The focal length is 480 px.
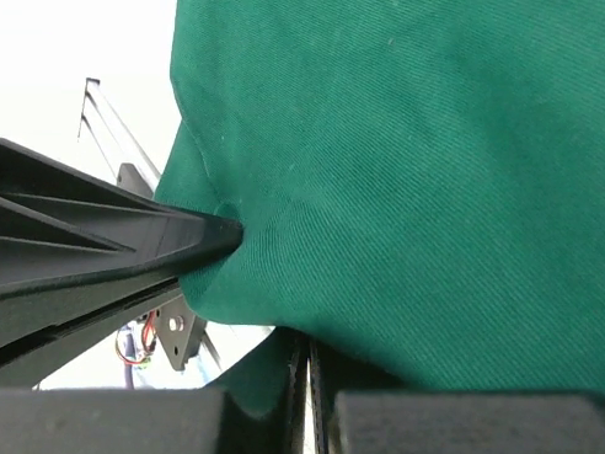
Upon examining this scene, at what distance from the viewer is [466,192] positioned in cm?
11.0

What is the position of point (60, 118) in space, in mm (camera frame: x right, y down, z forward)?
(-292, -130, 583)

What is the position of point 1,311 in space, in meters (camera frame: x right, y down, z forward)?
(-0.067, 0.019, 0.105)

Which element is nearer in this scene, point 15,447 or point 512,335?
point 15,447

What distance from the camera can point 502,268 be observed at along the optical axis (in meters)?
0.101

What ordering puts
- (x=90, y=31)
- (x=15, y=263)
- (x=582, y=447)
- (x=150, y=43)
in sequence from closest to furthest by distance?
(x=582, y=447) < (x=15, y=263) < (x=150, y=43) < (x=90, y=31)

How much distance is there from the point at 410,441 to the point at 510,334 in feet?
0.247

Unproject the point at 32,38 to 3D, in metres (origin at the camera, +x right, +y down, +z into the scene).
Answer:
(-0.293, -0.204, 0.527)

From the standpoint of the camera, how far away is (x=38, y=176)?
0.480 ft

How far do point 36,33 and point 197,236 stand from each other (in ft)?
1.666

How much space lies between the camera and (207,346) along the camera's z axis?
11.91 inches

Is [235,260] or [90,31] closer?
[235,260]

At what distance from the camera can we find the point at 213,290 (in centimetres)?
14.6

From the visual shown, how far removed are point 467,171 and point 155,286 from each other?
0.093m

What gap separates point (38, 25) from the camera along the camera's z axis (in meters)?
0.524

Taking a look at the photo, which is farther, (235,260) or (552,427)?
(235,260)

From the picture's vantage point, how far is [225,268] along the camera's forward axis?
14.5 cm

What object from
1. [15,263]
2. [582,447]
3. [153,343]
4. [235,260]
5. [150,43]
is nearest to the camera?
[582,447]

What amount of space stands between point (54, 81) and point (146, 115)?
0.692 feet

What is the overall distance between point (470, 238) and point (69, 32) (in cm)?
57.1

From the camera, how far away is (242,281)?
0.139 meters

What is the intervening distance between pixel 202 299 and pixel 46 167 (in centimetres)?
6.2

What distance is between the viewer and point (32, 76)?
0.546 meters
